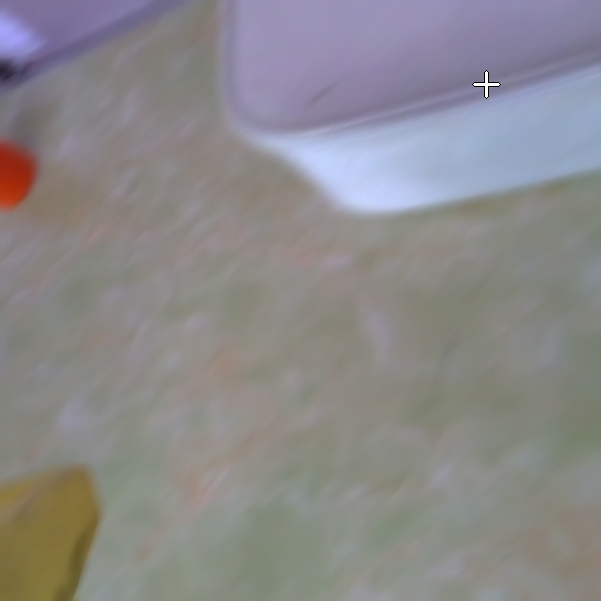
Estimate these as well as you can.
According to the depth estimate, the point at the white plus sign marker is 18cm from the camera.
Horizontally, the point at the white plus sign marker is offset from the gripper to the right.
